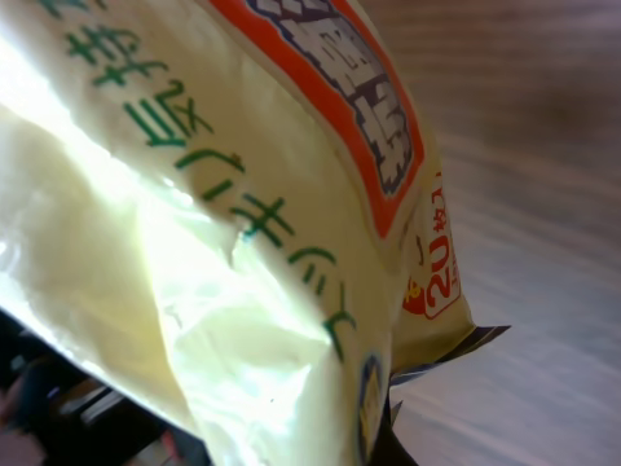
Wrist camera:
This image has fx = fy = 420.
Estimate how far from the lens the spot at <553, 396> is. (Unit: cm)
21.3 cm, roughly.
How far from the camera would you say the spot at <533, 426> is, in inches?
8.8 in, roughly.
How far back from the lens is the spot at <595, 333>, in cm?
Depth: 19.1 cm.
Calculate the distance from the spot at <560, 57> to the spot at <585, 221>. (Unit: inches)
Around 2.8 in, point to point.
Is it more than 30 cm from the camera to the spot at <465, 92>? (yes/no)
No
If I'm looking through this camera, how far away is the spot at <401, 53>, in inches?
It's about 8.3 in away.
